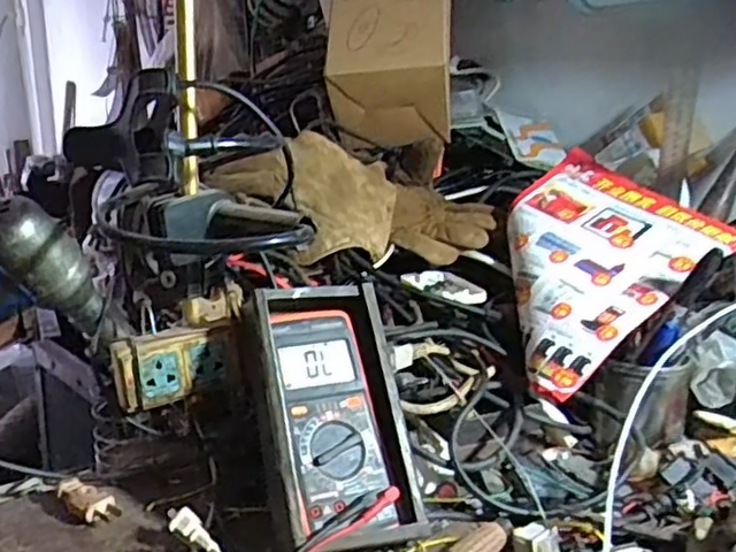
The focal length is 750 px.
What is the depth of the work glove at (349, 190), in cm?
85.6
